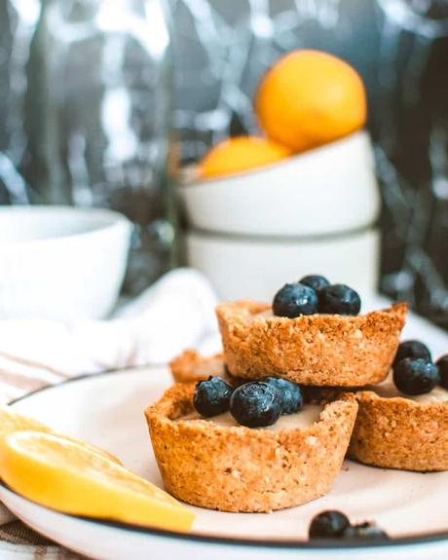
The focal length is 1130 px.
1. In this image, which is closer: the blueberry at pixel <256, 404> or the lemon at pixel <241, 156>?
blueberry
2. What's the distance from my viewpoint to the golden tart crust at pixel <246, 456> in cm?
41.7
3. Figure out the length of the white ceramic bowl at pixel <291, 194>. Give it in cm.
10.5
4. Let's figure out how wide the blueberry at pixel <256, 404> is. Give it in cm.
1.7
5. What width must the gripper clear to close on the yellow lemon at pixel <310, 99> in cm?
6.0
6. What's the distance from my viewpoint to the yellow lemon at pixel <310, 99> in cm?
61.4
